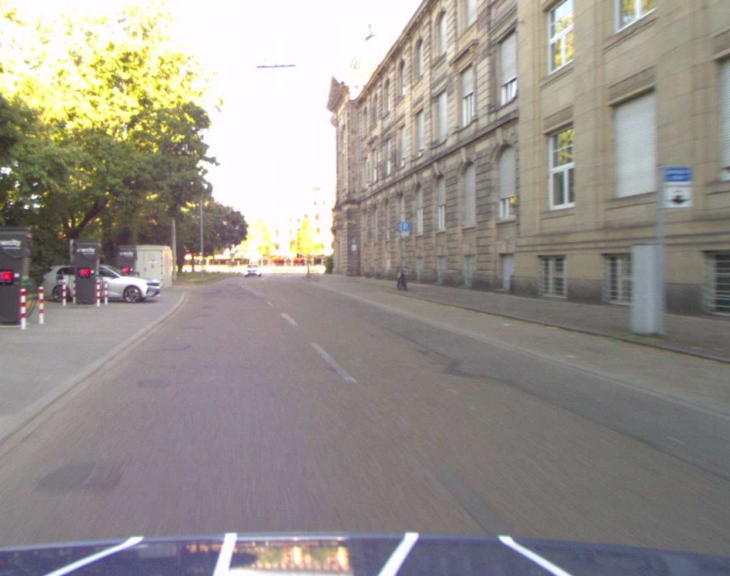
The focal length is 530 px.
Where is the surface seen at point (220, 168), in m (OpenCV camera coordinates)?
(-8.47, -6.93, 29.55)

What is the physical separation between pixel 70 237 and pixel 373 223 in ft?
79.1

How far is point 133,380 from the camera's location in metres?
7.20

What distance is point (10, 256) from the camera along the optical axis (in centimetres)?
1082

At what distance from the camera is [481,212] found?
24838 millimetres

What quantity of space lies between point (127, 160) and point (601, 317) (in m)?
22.6

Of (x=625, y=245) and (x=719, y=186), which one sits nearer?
(x=719, y=186)

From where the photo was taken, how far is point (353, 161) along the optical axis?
48.4 m

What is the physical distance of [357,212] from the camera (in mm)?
48474

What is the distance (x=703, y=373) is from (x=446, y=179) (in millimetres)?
20384

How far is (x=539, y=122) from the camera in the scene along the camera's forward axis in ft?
66.6

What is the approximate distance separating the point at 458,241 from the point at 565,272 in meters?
8.90

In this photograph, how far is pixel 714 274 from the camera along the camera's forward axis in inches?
548

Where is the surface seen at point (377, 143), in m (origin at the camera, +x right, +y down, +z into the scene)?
(0.48, -11.10, 42.00)

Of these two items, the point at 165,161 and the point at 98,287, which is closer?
the point at 98,287

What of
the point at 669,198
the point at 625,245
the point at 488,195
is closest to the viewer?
the point at 669,198

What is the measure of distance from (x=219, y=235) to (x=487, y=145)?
146ft

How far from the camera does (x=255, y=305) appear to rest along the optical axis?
19554mm

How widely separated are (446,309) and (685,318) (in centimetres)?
653

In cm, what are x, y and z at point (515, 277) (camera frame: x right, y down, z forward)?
(513, -41, 2170)

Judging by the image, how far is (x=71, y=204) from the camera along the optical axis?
24.5 m

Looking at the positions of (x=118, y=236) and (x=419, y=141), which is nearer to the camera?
(x=419, y=141)

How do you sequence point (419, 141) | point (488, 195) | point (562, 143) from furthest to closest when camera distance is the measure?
point (419, 141) > point (488, 195) > point (562, 143)
